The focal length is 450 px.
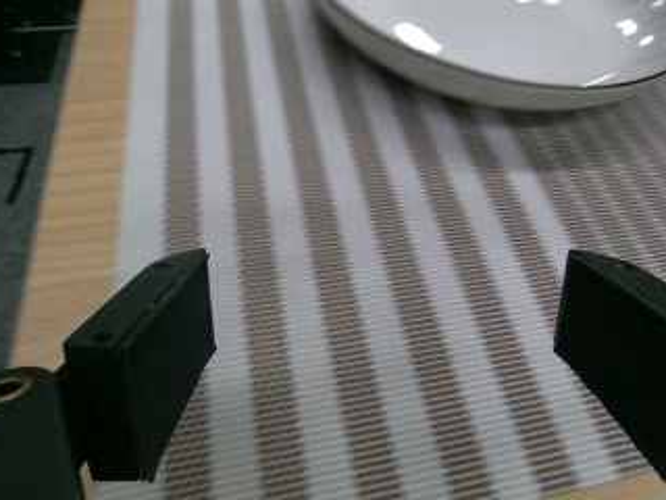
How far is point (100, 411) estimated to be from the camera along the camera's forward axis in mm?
65

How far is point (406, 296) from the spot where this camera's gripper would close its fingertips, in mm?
28

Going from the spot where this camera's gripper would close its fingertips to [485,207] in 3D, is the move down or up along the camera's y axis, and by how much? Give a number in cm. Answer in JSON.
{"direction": "up", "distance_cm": 2.3}

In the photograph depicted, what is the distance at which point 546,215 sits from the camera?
16.0 centimetres

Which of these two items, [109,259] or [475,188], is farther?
[475,188]

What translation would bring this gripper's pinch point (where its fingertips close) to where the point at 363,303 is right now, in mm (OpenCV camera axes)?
(-4, 8, 23)

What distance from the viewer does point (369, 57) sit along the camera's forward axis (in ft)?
0.613

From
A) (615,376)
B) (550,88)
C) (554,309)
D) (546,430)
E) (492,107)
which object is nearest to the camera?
(615,376)

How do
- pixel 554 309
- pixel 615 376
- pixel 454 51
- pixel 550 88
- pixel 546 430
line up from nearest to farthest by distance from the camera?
pixel 615 376 → pixel 546 430 → pixel 554 309 → pixel 550 88 → pixel 454 51

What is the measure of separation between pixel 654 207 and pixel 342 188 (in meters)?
0.118

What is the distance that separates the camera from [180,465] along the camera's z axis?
0.109 meters

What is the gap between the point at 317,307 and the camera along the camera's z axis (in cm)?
13.5

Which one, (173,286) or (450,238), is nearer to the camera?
(173,286)

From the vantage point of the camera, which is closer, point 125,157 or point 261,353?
point 261,353

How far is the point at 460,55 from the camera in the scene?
209 mm

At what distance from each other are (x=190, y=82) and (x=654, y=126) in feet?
0.653

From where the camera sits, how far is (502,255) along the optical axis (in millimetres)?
149

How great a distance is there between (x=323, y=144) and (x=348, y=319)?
2.84 inches

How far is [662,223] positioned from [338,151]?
12.2 centimetres

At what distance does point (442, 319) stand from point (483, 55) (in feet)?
0.463

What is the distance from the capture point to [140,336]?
6.7 centimetres

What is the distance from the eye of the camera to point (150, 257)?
0.141m

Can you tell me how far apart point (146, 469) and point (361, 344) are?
0.070 metres

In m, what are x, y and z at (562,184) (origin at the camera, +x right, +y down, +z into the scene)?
(0.087, -0.025, 0.168)

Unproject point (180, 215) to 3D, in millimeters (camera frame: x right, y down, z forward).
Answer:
(-50, -11, 150)

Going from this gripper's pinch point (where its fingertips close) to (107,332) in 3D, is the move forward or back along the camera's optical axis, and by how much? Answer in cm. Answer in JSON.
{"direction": "back", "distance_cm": 4.7}

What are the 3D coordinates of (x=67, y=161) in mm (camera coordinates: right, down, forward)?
(-93, -31, 160)
